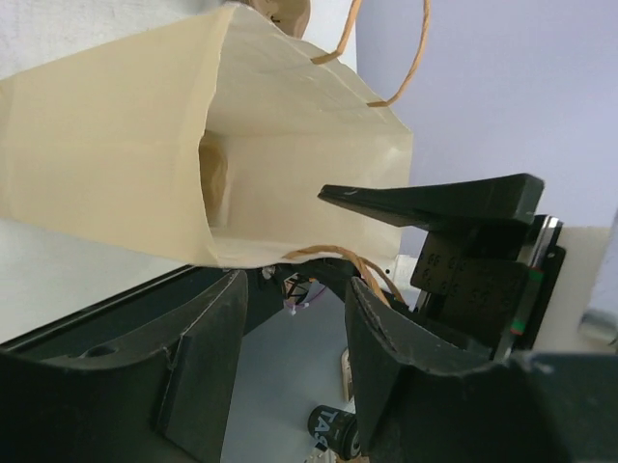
camera depth of the point at x=60, y=345 (cm): 37
the point at x=464, y=353 camera distance (cm): 7
measured depth of the point at x=478, y=128 (cm): 71
camera distance difference the point at x=323, y=365 vs the point at x=464, y=356 (cm): 73
